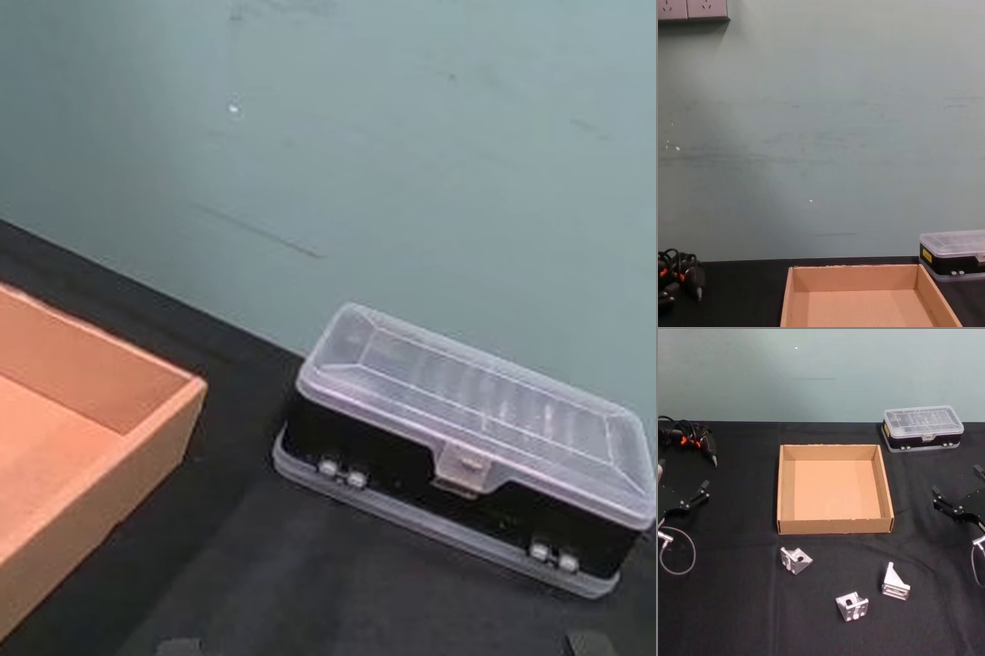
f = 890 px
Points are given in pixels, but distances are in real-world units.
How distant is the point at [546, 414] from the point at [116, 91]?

51.9 cm.

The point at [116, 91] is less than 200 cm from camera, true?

Yes.

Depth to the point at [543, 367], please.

72.1 cm.

